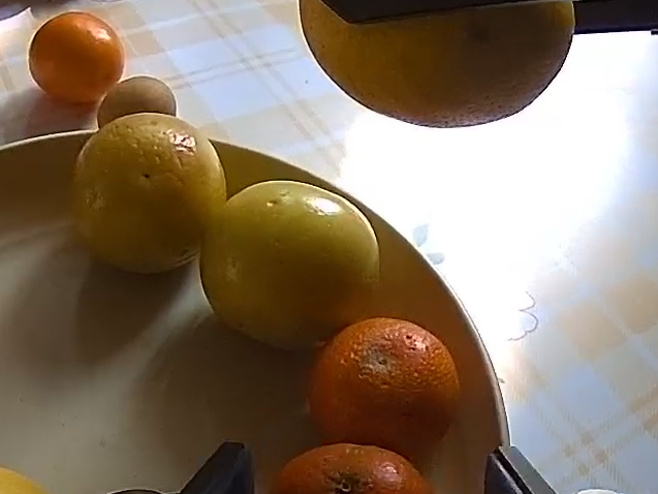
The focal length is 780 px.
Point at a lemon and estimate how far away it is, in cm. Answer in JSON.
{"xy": [147, 192], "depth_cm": 19.4}
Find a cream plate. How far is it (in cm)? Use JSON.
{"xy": [89, 379], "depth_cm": 19.4}
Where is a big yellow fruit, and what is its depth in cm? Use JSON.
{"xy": [468, 66], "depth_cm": 13.3}
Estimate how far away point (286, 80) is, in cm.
30.3
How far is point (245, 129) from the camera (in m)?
0.278
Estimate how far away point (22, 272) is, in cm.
20.8
